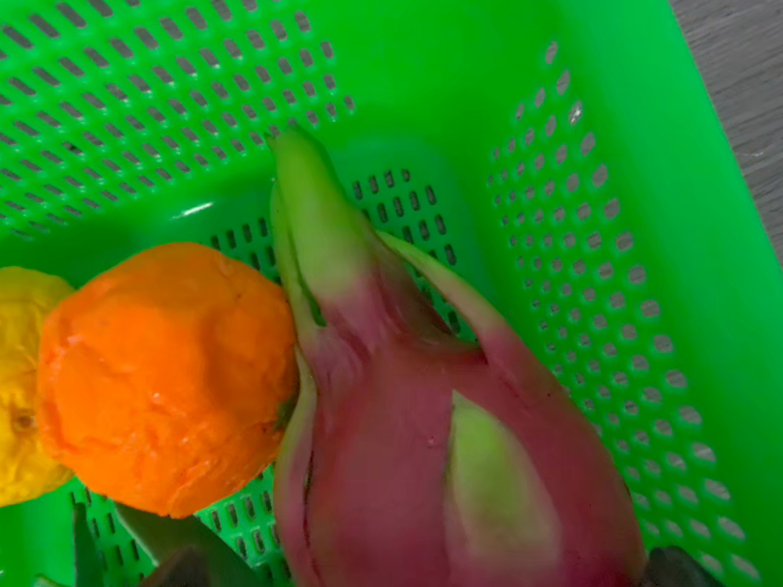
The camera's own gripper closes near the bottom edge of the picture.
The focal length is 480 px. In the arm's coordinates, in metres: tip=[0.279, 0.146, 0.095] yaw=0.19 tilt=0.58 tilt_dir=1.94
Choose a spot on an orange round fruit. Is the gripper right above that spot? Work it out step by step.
Orange round fruit: pixel (167, 347)
Where the gripper would land: (446, 568)
Error right in the picture ≈ -0.074 m
Error up in the picture ≈ 0.040 m
Picture right, in the arm's axes = (cos(yaw), sin(yaw)) = (cos(0.19), sin(0.19)) = (0.982, 0.189)
Picture up, in the arm's axes = (-sin(yaw), cos(yaw)) = (-0.189, 0.982)
Move = error right · picture right + error up · picture up = -0.074 · (0.982, 0.189) + 0.040 · (-0.189, 0.982) = (-0.080, 0.025) m
Target = tip + move = (0.279, 0.146) + (-0.080, 0.025) = (0.199, 0.171) m
Length of the move = √((-0.080)² + 0.025²) = 0.084 m
Lined up (within 0.02 m)? 0.084 ≥ 0.02, so no
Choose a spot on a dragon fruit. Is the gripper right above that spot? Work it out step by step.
Dragon fruit: pixel (456, 518)
Where the gripper would land: (446, 568)
Error right in the picture ≈ 0.002 m
Error up in the picture ≈ 0.011 m
Picture right, in the arm's axes = (cos(yaw), sin(yaw)) = (cos(0.19), sin(0.19)) = (0.982, 0.189)
Picture up, in the arm's axes = (-sin(yaw), cos(yaw)) = (-0.189, 0.982)
Move = error right · picture right + error up · picture up = 0.002 · (0.982, 0.189) + 0.011 · (-0.189, 0.982) = (0.000, 0.011) m
Target = tip + move = (0.279, 0.146) + (0.000, 0.011) = (0.279, 0.157) m
Length of the move = √(0.000² + 0.011²) = 0.011 m
Lined up (within 0.02 m)? 0.011 < 0.02, so yes
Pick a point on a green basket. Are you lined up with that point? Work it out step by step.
Green basket: pixel (47, 59)
Where the gripper would land: (446, 568)
Error right in the picture ≈ -0.104 m
Error up in the picture ≈ 0.107 m
Picture right, in the arm's axes = (cos(yaw), sin(yaw)) = (cos(0.19), sin(0.19)) = (0.982, 0.189)
Picture up, in the arm's axes = (-sin(yaw), cos(yaw)) = (-0.189, 0.982)
Move = error right · picture right + error up · picture up = -0.104 · (0.982, 0.189) + 0.107 · (-0.189, 0.982) = (-0.122, 0.085) m
Target = tip + move = (0.279, 0.146) + (-0.122, 0.085) = (0.157, 0.231) m
Length of the move = √((-0.122)² + 0.085²) = 0.149 m
Lined up (within 0.02 m)? 0.149 ≥ 0.02, so no
